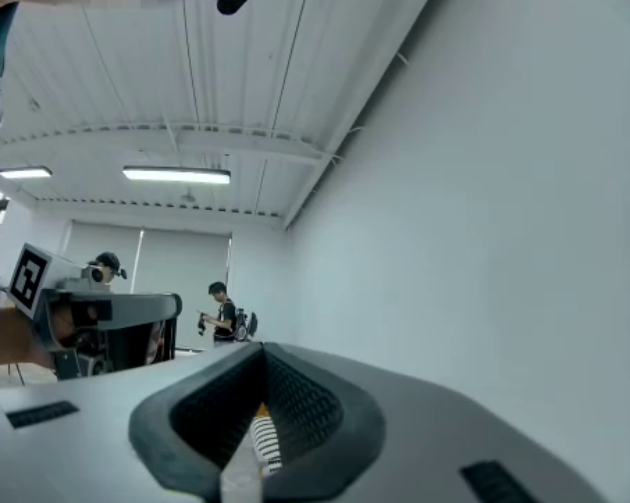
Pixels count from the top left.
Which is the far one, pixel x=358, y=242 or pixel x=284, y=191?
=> pixel x=284, y=191
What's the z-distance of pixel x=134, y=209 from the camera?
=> about 2.6 metres
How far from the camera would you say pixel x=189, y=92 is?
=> about 1.1 metres
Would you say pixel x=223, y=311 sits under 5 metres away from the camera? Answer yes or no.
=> yes
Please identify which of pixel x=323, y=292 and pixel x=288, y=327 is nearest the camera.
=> pixel x=323, y=292
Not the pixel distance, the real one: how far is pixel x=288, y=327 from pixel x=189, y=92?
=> about 3.1 metres
